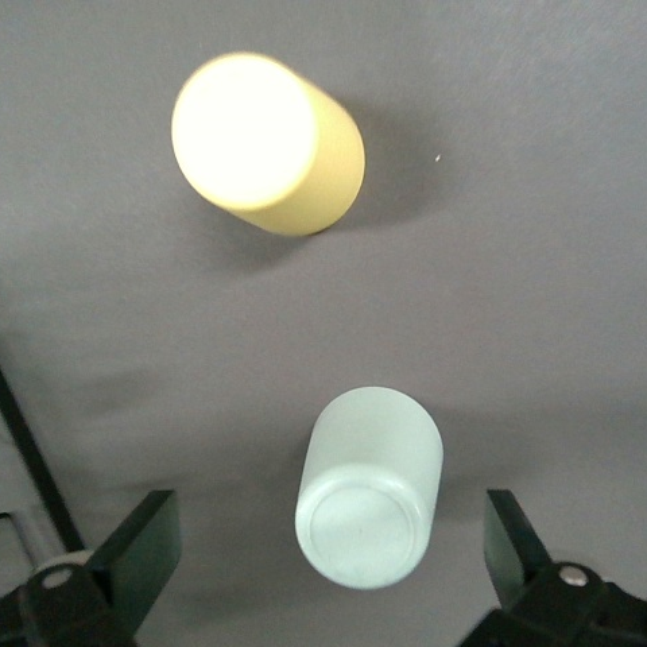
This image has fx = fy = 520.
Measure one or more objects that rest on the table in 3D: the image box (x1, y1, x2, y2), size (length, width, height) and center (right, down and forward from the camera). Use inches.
- yellow cup: [171, 53, 365, 236], [2.7, 2.3, 3.2], [-0.7, -2.9, 9.2] in
- white plastic cup: [295, 387, 443, 589], [2.5, 2.4, 3.4], [1.0, 2.8, 9.8] in

